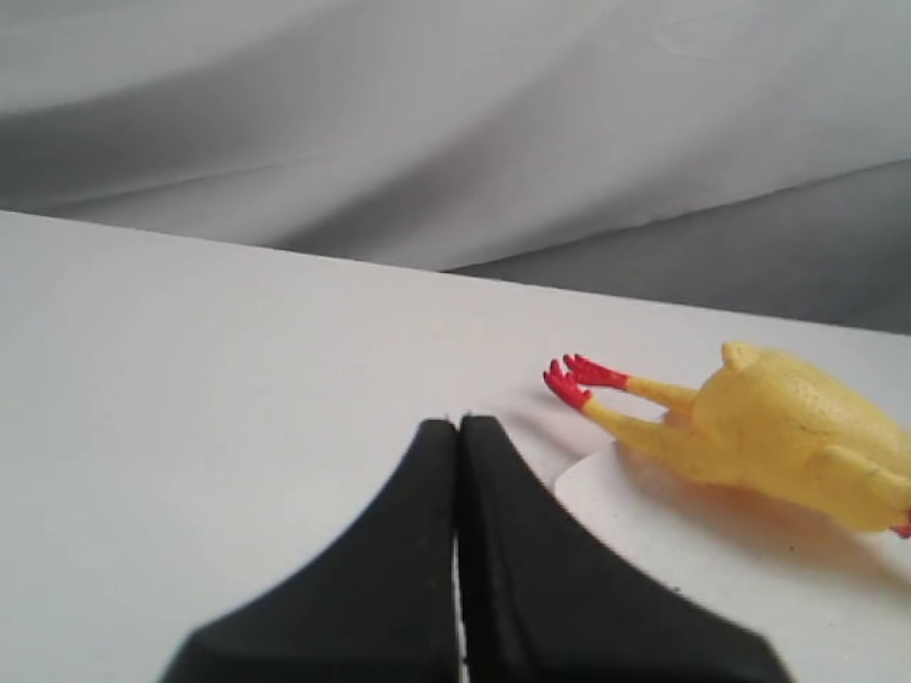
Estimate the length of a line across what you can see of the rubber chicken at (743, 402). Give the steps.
Physical size: about 8.3 cm
Edges: (717, 486), (761, 347)
Size in the image = sqrt((761 - 717)^2 + (486 - 347)^2) = 146 px
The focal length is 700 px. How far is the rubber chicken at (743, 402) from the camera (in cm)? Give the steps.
Depth = focal length * physical size / size in the image = 700 * 8.3 / 146 = 39.8 cm
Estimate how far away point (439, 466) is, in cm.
9.7
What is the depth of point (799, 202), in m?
0.851
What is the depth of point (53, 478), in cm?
39.3
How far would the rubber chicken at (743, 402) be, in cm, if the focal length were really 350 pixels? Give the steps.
Depth = focal length * physical size / size in the image = 350 * 8.3 / 146 = 19.9 cm
